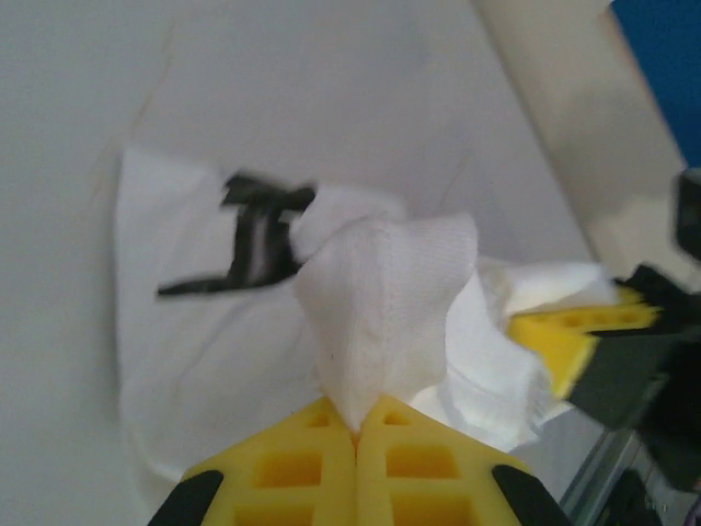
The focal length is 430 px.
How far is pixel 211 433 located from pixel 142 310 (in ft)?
0.240

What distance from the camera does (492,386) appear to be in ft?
0.401

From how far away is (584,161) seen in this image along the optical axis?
24.08 inches

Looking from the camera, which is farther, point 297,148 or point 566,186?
point 566,186

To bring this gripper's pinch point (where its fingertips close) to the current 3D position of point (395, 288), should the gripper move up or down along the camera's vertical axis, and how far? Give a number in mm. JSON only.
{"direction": "up", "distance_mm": 30}

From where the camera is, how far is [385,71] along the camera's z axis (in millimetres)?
422

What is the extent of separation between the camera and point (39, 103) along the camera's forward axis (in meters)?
0.225

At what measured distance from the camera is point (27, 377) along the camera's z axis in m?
0.187

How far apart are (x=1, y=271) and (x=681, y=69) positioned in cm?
68.4

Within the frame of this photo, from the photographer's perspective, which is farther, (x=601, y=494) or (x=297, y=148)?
(x=601, y=494)

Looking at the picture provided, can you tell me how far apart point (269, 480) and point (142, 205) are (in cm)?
21.1

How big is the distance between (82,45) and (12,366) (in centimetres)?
18.4

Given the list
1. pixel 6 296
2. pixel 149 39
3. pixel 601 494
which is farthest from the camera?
pixel 601 494

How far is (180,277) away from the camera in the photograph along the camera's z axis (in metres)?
0.239

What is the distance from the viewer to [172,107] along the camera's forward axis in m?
0.271

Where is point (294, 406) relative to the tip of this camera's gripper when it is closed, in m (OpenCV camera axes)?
(-0.035, 0.050, 0.161)

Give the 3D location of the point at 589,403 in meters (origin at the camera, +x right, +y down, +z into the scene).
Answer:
(0.108, 0.064, 0.194)

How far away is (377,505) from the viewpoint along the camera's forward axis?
0.055 metres

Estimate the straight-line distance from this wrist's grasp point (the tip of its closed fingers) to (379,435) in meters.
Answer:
0.021

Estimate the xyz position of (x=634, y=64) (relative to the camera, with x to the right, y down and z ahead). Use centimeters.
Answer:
(36.2, -25.3, 54.3)

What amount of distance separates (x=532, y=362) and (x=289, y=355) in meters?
0.164

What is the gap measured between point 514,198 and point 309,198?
288mm

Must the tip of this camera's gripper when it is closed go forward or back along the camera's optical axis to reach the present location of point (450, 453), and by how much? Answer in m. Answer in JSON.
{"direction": "back", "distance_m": 0.025}

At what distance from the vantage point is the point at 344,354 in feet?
0.268

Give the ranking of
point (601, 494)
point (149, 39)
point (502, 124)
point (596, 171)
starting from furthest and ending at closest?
point (596, 171)
point (502, 124)
point (601, 494)
point (149, 39)

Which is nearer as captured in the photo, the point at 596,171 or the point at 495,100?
the point at 495,100

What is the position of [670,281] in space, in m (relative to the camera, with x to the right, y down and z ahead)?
(0.169, 0.010, 0.225)
